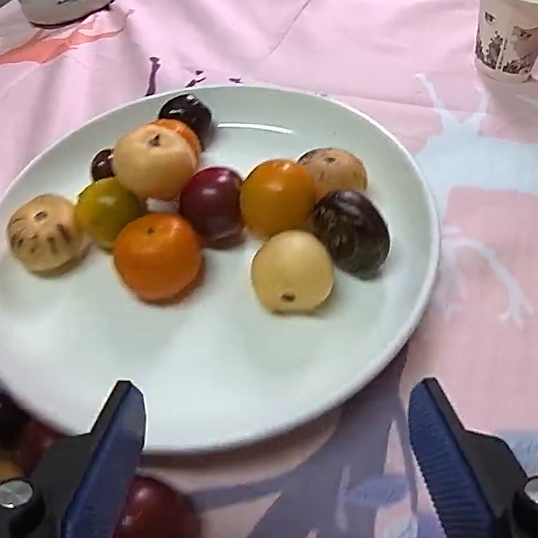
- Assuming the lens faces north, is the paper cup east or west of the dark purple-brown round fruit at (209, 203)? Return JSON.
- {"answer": "east"}
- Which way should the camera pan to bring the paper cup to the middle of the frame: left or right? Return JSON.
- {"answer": "right"}
